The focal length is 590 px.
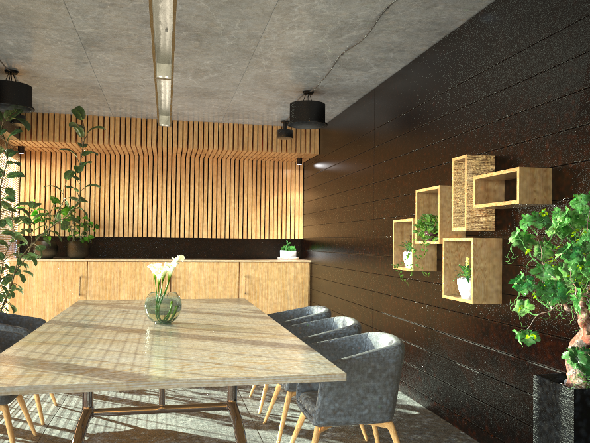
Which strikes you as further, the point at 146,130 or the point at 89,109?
the point at 146,130

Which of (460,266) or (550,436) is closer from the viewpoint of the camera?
(550,436)

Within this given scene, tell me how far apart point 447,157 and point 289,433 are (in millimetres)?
2777

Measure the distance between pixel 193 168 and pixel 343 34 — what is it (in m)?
5.63

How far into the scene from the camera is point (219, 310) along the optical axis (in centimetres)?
562

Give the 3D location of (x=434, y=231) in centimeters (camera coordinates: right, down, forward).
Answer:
(120, 8, 505)

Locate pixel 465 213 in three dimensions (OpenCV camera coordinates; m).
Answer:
(1.31, -0.06, 4.48)

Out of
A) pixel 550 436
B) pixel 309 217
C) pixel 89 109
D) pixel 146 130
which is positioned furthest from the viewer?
pixel 309 217

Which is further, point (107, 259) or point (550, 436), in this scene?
point (107, 259)

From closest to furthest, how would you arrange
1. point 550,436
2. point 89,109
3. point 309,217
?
point 550,436
point 89,109
point 309,217

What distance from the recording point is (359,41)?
547 cm

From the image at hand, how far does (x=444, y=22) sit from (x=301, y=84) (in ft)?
7.82

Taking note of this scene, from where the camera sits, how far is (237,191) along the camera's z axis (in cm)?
1066

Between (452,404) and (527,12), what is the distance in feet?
10.6

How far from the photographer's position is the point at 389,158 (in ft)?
22.1

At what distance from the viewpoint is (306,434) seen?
4822 millimetres

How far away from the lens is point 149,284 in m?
9.69

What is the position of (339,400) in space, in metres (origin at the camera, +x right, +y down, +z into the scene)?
(0.28, 1.13, 3.71)

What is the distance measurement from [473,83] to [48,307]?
293 inches

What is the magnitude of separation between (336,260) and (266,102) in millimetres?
2512

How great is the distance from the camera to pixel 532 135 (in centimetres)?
408

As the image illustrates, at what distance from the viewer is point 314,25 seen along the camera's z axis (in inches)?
205

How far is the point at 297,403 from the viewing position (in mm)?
4170
